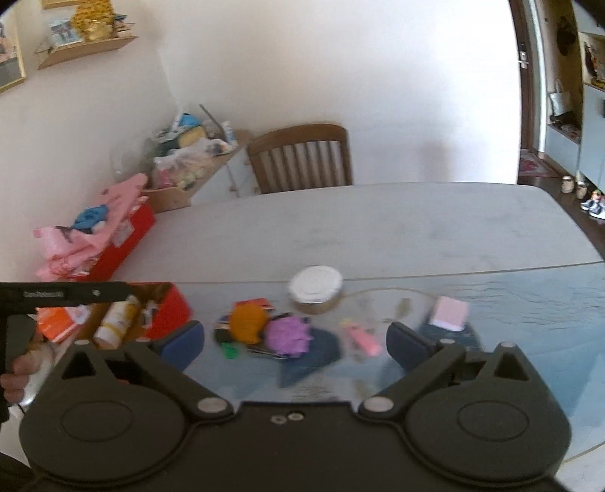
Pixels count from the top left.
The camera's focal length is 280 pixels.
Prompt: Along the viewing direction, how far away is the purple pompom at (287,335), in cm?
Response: Roughly 31 cm

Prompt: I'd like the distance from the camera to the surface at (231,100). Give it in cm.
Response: Roughly 113 cm

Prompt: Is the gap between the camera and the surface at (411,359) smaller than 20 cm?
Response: Yes

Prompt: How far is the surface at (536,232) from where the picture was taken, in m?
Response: Roughly 0.37 m

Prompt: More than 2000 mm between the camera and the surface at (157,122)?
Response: No

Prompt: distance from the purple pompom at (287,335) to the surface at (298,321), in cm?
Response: Roughly 2 cm

